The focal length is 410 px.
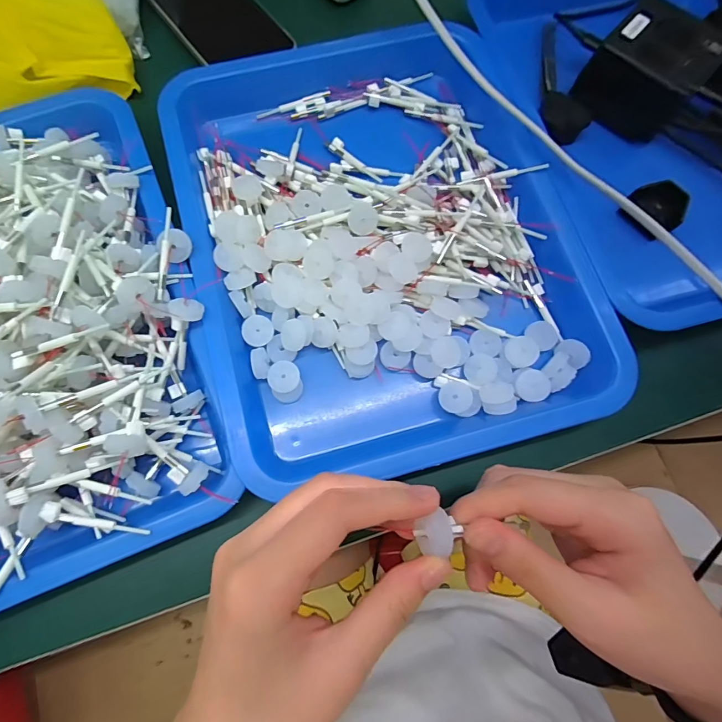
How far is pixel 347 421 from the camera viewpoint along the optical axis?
278 millimetres

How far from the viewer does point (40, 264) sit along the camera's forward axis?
0.214 metres

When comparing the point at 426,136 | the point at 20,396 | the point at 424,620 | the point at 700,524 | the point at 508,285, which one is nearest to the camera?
the point at 20,396

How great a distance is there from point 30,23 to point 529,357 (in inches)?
17.56

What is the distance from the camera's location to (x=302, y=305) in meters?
0.271

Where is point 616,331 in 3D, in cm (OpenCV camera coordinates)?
(16.2, -2.0, 28.4)

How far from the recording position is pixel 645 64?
321 mm

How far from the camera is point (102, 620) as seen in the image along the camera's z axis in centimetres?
26.9

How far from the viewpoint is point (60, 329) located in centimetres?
21.3

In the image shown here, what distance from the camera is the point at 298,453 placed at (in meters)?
0.269

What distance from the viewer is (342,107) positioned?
1.112 feet

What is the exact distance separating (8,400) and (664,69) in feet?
1.563

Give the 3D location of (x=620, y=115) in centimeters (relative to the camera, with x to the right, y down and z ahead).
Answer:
(20.3, -19.7, 35.1)

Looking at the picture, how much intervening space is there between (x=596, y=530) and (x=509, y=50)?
0.371 meters

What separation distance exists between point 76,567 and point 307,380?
0.172 meters

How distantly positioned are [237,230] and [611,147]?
316mm

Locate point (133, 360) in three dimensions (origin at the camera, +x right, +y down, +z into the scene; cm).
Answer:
(-15.2, -0.1, 25.6)

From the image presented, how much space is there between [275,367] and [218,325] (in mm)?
45

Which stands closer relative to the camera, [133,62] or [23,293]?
[23,293]

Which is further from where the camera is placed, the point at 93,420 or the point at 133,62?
the point at 133,62

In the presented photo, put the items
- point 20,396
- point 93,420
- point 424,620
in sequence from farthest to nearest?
1. point 424,620
2. point 93,420
3. point 20,396

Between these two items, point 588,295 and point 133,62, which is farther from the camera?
point 133,62

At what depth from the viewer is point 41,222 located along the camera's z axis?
22.3cm
